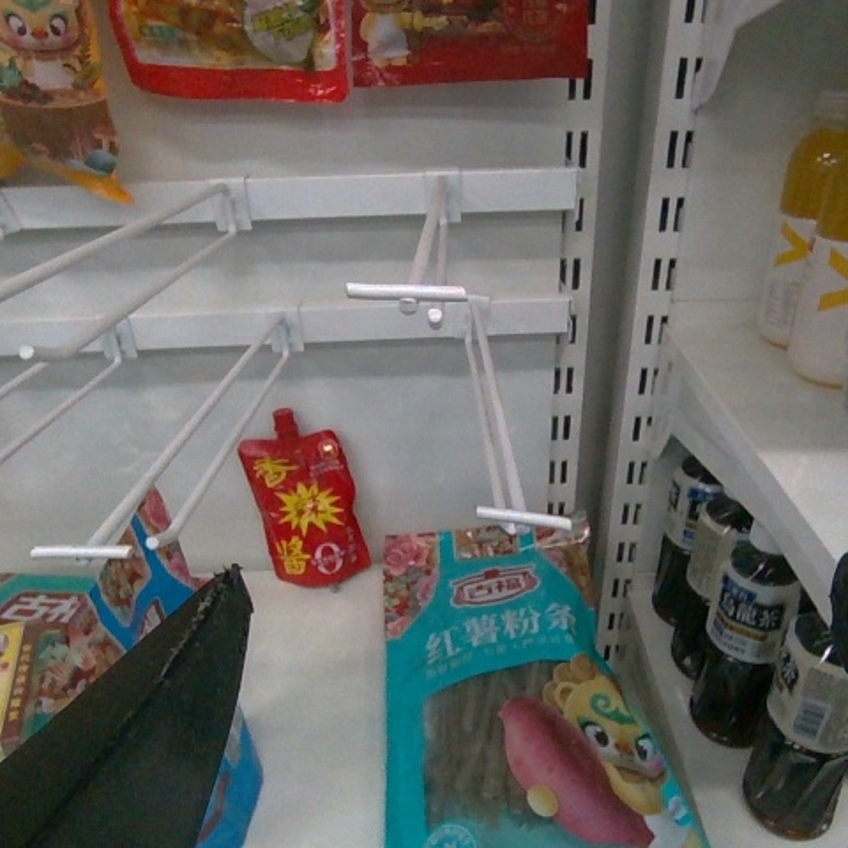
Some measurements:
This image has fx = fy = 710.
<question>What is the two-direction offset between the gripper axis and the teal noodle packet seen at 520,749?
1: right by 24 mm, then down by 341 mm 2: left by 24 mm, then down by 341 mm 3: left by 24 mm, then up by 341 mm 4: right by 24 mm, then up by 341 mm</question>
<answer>1: right by 24 mm, then down by 341 mm</answer>
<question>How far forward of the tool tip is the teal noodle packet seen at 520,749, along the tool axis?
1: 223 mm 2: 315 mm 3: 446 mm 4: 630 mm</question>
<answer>1: 223 mm</answer>
